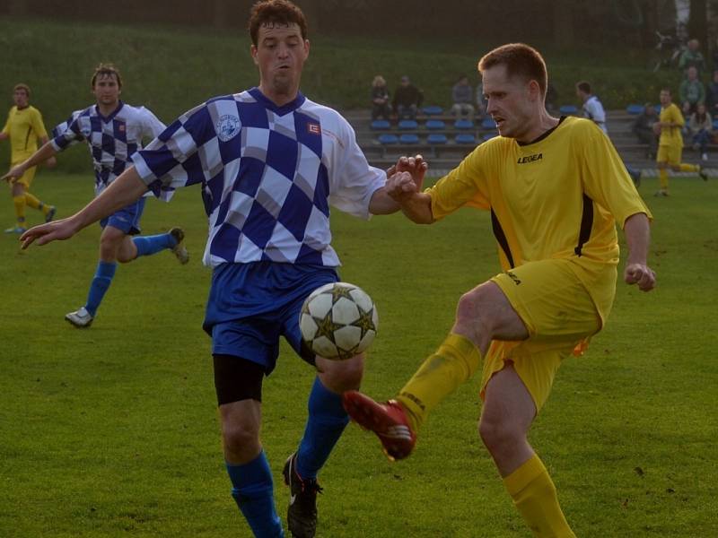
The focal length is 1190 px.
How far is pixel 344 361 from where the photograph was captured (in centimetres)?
524

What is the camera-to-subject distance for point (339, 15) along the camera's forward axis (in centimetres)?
4869

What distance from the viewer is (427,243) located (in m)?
17.1

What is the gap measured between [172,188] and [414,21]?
45.1 m

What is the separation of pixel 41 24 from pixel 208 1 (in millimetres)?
9258

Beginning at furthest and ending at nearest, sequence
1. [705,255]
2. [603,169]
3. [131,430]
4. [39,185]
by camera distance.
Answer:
1. [39,185]
2. [705,255]
3. [131,430]
4. [603,169]

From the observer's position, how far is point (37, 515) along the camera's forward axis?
582cm

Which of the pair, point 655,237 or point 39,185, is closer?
point 655,237

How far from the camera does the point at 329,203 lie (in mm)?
5770

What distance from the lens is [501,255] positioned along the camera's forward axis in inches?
212

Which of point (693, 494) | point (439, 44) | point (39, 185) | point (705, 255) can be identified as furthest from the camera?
point (439, 44)

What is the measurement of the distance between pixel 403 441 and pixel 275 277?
1.34 meters

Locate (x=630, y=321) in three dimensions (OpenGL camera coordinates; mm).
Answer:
(2537, -491, -11156)

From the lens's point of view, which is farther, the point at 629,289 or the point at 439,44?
the point at 439,44

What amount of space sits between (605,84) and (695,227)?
875 inches

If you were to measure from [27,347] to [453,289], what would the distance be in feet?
15.9

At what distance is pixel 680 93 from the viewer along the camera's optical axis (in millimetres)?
33031

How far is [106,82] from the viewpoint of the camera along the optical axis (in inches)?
460

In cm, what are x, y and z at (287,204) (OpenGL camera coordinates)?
(-32, 29, -535)

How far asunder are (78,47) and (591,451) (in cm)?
3382

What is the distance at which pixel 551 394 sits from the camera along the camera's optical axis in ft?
27.4

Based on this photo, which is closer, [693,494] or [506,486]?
[506,486]

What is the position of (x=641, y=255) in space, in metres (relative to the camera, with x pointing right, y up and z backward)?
(1.11, 0.05, -4.68)
